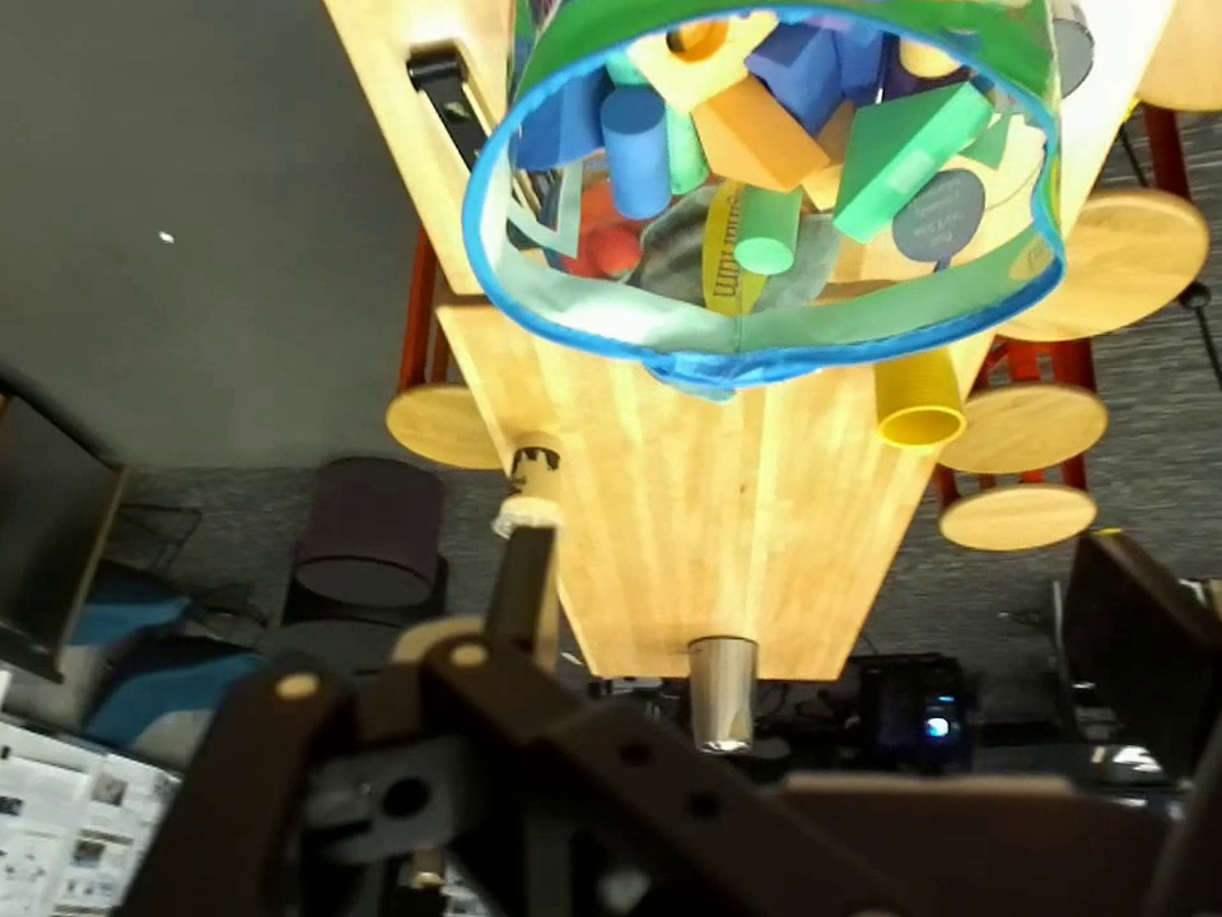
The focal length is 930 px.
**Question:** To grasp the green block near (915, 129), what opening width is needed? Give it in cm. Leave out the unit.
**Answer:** 6.0

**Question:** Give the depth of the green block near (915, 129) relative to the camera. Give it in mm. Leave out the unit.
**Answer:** 542

